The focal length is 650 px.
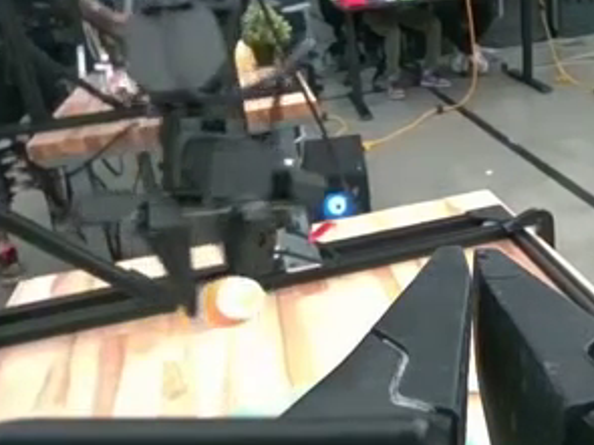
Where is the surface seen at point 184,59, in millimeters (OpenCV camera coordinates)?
(-74, -111, 457)

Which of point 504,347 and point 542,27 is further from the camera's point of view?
point 542,27

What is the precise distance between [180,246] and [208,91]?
0.371 ft

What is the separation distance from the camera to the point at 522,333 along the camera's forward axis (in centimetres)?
7.5

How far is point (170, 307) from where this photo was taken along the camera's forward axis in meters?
0.930

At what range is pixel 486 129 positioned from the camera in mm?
4011

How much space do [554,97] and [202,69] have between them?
14.539 ft

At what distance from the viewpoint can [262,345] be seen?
822 millimetres

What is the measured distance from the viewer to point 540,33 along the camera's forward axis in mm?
4909

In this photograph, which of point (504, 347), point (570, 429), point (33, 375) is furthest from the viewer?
point (33, 375)

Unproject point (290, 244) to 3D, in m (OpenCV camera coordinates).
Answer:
(-0.005, 0.031, 0.967)

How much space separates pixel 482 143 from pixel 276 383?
328.8 centimetres

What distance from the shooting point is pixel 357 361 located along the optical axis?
0.070 meters

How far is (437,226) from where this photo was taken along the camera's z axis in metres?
0.996

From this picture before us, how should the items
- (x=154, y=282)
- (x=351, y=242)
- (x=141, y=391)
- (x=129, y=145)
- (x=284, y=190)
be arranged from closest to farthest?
(x=284, y=190) < (x=141, y=391) < (x=154, y=282) < (x=351, y=242) < (x=129, y=145)

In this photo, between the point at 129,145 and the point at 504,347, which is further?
the point at 129,145

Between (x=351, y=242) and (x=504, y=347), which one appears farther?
(x=351, y=242)

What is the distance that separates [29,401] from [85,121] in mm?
1231

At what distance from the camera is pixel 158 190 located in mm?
513

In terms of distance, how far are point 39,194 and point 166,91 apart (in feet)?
5.559

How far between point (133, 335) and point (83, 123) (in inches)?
45.13

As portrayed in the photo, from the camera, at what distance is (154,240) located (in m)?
0.491

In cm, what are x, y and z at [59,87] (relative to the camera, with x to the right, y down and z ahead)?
(-71.2, -41.7, 213.4)
